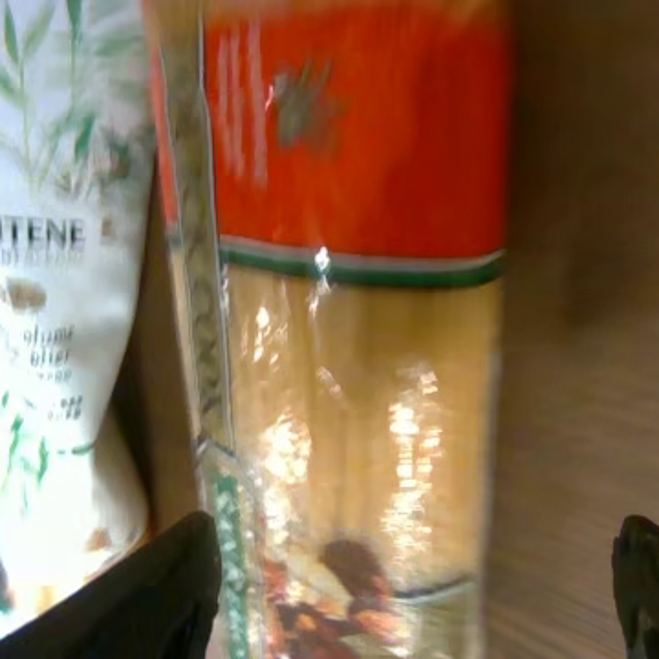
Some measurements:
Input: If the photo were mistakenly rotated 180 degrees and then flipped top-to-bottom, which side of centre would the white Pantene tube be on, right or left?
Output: right
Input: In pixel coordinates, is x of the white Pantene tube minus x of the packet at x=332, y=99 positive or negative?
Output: negative
